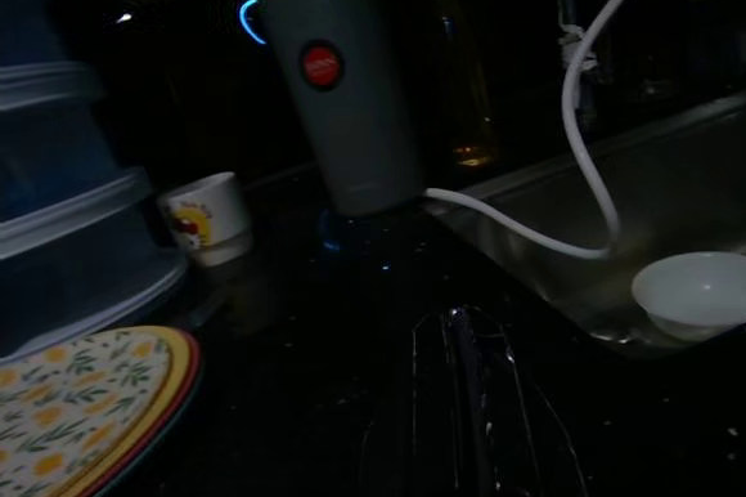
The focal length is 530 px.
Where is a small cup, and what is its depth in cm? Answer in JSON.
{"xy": [207, 214], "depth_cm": 53.4}
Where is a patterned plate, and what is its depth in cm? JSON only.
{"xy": [84, 402], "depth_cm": 30.9}
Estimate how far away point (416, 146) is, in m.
0.571
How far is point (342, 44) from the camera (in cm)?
49.7
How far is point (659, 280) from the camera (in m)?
0.626
